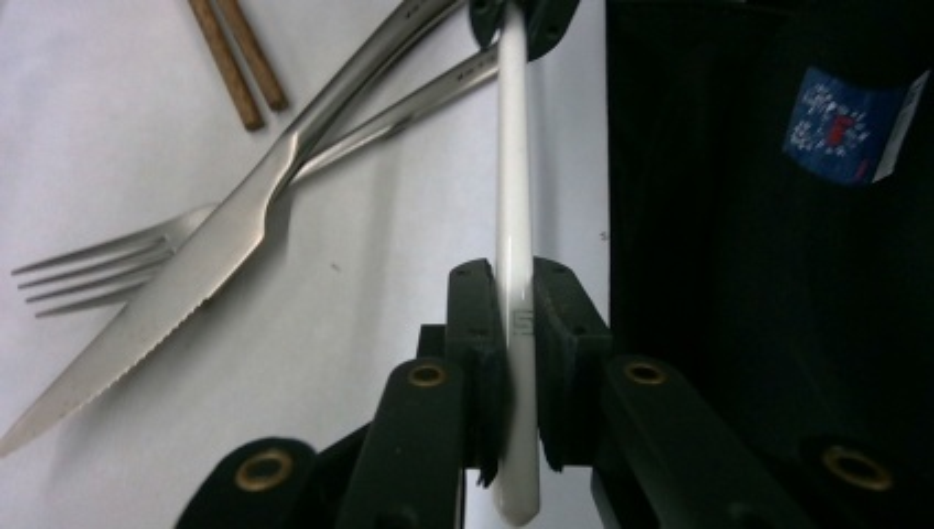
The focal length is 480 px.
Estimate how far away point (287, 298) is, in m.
0.165
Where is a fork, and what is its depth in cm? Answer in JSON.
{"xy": [111, 267], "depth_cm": 16.0}
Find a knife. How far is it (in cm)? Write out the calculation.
Pixel: (214, 252)
Edge pixels: (214, 212), (255, 250)
Size in pixels = √((255 − 214)² + (250 − 212)²) = 56 px
True size ≈ 1.9 cm
Distance from the camera = focal length × true size ÷ size in pixels = 480 × 1.9 ÷ 56 = 16.3 cm
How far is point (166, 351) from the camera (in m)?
0.158
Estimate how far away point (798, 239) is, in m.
0.200
